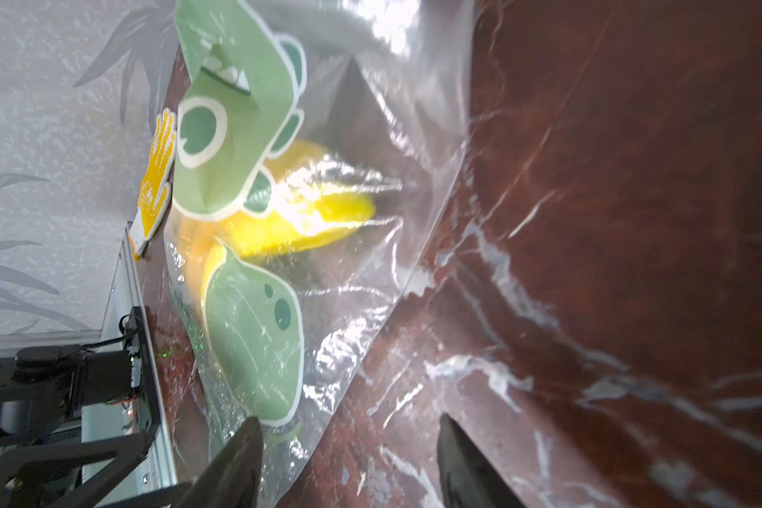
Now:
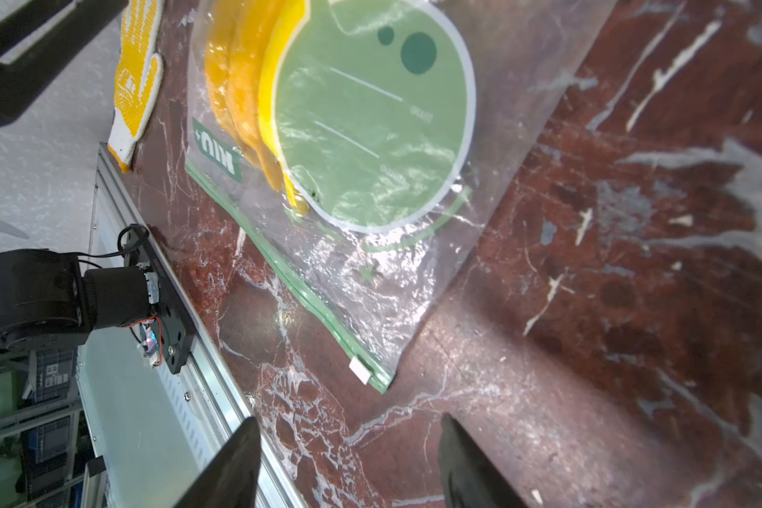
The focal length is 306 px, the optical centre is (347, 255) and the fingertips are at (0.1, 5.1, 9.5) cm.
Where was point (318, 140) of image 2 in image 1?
[228, 338]
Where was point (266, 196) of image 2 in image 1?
[205, 353]
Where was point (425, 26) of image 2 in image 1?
[287, 298]
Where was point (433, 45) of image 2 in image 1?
[289, 314]
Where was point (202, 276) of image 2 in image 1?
[170, 378]
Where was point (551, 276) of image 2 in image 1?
out of view
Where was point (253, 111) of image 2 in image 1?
[198, 293]
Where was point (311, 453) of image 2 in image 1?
out of view
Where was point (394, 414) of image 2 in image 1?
out of view
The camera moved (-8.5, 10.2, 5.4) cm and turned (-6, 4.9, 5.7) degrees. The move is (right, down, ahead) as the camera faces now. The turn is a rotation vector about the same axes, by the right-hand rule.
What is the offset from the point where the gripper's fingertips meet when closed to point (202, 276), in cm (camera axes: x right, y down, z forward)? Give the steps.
Same point in image 1: (170, 378)
Lens distortion: small, but non-square pixels can throw off triangulation
Estimated depth: about 30.9 cm
Right of the camera = (x - centre x) * depth / focal length = (202 - 347) * 30.9 / 306 = -14.6 cm
Down from the camera = (y - centre y) * depth / focal length = (276 - 255) * 30.9 / 306 = 2.1 cm
From the fingertips = (right, down, depth) - fingertips = (-14.6, 2.1, 30.9) - (0.1, 5.1, 9.5) = (-14.7, -3.0, 21.4) cm
Between the fingers? no
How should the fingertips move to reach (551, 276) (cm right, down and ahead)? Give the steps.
Same point in image 1: out of view, so can't triangulate
Estimated depth: about 12.1 cm
Right of the camera = (x - centre x) * depth / focal length = (551 - 347) * 12.1 / 306 = 8.1 cm
Down from the camera = (y - centre y) * depth / focal length = (276 - 255) * 12.1 / 306 = 0.8 cm
From the fingertips = (right, down, depth) - fingertips = (8.1, 0.8, 12.1) - (0.1, 5.1, 9.5) = (8.0, -4.3, 2.6) cm
Between the fingers? no
